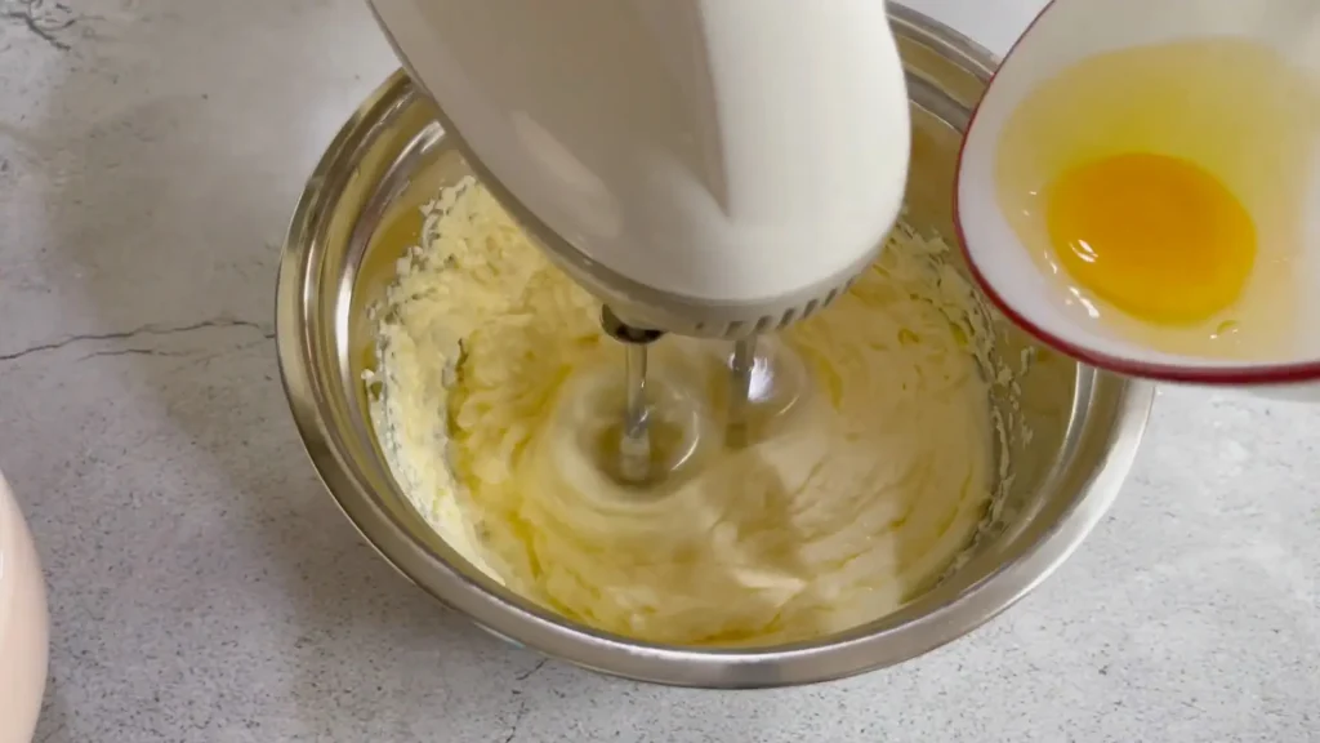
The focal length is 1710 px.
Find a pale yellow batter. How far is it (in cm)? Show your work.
Location: (725, 506)
Endpoints: (377, 388), (989, 499)
Size in pixels = √((989 - 377)² + (499 - 388)²) = 622 px
Real size ≈ 15.1 cm
Distance = focal length × real size / size in pixels = 1710 × 15.1 / 622 = 41.5 cm
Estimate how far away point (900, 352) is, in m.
0.433
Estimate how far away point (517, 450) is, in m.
0.419
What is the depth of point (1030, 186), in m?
0.356
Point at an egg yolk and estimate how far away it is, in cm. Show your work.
Location: (1151, 235)
Endpoints: (1046, 196), (1249, 272)
Size in pixels = √((1249 - 1046)² + (272 - 196)²) = 217 px
Real size ≈ 4.5 cm
Distance = focal length × real size / size in pixels = 1710 × 4.5 / 217 = 35.5 cm
